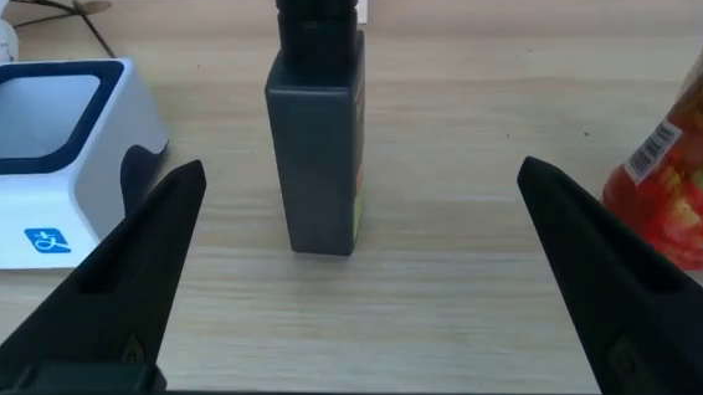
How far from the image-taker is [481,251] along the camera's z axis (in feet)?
0.741

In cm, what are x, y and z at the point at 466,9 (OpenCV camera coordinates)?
(12.9, -21.2, 45.7)

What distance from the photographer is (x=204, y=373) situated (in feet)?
0.600

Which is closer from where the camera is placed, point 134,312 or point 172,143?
point 134,312

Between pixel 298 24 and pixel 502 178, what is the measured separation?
0.177 metres

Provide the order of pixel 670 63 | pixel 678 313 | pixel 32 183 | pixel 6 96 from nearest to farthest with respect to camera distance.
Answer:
pixel 678 313, pixel 32 183, pixel 6 96, pixel 670 63

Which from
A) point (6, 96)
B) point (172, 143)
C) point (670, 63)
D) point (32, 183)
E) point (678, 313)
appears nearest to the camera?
point (678, 313)

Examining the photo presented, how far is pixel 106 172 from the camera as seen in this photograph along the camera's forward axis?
0.208 meters

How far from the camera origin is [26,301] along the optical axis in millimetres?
207

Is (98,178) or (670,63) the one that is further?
(670,63)

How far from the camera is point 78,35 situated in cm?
44.1

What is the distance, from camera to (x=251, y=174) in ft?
0.895

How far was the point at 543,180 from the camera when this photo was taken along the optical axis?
0.111m

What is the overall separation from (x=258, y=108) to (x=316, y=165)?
17.8 centimetres

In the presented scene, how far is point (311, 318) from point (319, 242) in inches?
1.49

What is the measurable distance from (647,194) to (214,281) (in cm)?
22.4

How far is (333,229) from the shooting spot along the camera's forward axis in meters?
0.202

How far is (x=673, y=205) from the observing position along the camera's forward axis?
19.4 cm

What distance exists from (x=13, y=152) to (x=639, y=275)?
10.06 inches

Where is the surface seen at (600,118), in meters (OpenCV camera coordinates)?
(0.186, -0.059, 0.308)

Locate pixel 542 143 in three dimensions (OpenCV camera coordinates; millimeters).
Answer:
(133, -38, 289)

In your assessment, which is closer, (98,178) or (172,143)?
(98,178)

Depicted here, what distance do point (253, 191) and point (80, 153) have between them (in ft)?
0.328
